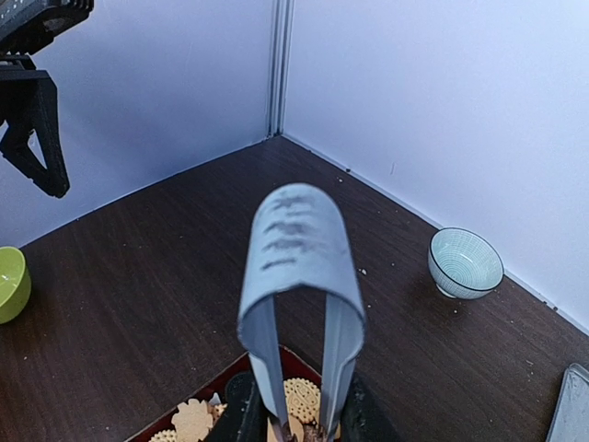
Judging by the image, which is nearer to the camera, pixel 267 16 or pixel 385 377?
pixel 385 377

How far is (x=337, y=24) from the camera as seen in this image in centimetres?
49.6

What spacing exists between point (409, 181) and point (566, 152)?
0.284 m

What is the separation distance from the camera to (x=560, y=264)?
0.373 m

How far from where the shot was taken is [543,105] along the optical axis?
0.317m

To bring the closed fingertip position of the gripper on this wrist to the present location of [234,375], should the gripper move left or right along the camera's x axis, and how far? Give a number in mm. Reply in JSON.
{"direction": "left", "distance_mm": 65}

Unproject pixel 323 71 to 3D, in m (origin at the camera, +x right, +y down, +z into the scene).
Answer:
(0.048, -0.291, 0.569)

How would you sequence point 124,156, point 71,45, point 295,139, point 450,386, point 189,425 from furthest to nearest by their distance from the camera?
1. point 295,139
2. point 124,156
3. point 71,45
4. point 450,386
5. point 189,425

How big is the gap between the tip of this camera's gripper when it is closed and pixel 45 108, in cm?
21.7

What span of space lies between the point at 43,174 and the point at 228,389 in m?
0.240

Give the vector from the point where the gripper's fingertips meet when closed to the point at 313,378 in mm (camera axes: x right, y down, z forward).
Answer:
(12, 101, 188)

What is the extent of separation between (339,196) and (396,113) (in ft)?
0.579

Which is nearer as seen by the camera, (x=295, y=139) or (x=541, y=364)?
(x=541, y=364)

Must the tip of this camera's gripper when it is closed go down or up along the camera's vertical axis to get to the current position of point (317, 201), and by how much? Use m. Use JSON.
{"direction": "up", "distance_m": 0.058}

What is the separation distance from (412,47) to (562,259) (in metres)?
0.414

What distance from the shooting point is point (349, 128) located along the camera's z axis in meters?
0.589

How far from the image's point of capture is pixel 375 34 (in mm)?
457

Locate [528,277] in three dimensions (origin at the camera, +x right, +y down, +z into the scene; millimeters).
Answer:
(390, 99, 425)

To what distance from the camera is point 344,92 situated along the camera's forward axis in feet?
1.829

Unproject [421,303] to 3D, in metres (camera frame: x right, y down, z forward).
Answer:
(0.159, 0.110, 0.378)

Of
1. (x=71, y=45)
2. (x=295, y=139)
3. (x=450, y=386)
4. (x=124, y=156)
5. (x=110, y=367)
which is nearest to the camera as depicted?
(x=110, y=367)

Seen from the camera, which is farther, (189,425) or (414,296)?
(414,296)

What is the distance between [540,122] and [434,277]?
0.267 meters

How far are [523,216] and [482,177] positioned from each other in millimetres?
92

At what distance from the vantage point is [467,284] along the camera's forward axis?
1.226ft

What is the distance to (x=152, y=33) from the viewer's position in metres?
0.411

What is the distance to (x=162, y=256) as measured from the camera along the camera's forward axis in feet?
1.289
